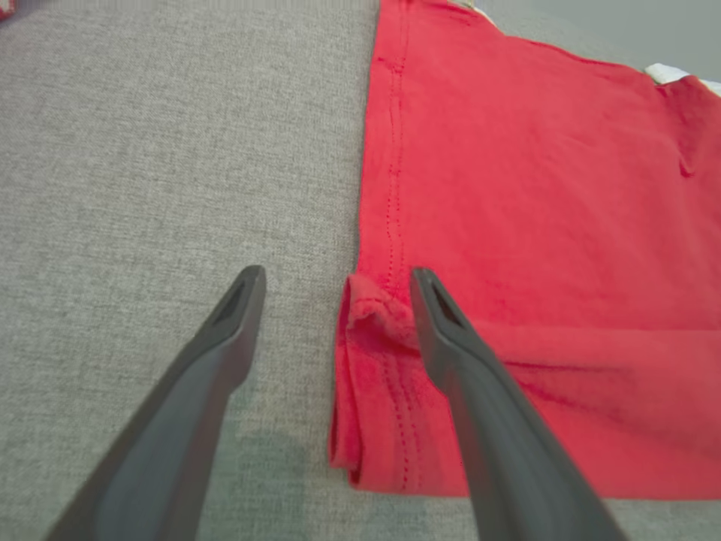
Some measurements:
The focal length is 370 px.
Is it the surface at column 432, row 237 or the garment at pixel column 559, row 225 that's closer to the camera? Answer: the surface at column 432, row 237
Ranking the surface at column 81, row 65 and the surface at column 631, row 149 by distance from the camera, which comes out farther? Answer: the surface at column 631, row 149
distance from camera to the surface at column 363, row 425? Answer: roughly 4 in
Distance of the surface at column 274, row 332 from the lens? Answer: roughly 5 in
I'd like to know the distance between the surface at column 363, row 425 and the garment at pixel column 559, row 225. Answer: roughly 5 in
